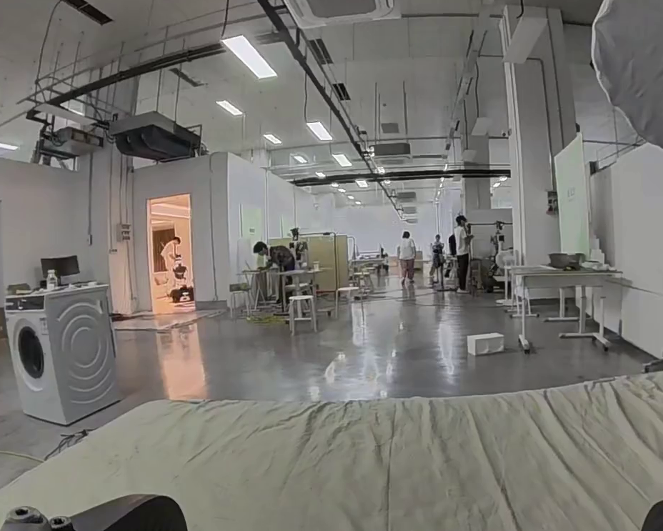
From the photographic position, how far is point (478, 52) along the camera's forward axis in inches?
256.07

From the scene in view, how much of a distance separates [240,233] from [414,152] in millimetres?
3979

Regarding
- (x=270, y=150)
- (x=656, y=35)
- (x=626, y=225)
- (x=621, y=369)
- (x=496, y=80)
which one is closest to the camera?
(x=656, y=35)

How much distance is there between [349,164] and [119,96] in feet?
16.229

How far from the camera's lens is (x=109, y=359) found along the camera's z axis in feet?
8.604

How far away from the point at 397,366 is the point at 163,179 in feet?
21.272

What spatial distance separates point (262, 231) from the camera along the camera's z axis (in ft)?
27.419

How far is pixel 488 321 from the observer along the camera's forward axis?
489.8 centimetres

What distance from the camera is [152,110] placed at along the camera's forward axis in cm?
713.3

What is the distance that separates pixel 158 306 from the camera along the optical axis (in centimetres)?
763.1

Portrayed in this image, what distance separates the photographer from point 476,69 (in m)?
7.005

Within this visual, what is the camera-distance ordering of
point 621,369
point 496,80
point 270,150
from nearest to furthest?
point 621,369 → point 496,80 → point 270,150

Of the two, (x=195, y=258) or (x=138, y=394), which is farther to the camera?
(x=195, y=258)

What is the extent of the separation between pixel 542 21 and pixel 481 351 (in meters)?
3.640

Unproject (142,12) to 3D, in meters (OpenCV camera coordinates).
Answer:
(-3.286, -4.131, 5.549)

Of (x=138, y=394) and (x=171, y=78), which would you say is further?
(x=171, y=78)

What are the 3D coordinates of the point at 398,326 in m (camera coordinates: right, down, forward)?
(0.839, 0.779, 5.063)

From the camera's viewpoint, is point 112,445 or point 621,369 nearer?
point 112,445

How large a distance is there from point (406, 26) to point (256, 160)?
414.0 centimetres

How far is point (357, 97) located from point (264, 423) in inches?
351.28

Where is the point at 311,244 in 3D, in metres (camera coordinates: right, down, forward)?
(-0.378, -0.393, 7.726)

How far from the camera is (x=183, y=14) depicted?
18.759 feet

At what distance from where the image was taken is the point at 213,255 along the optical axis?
7557 millimetres
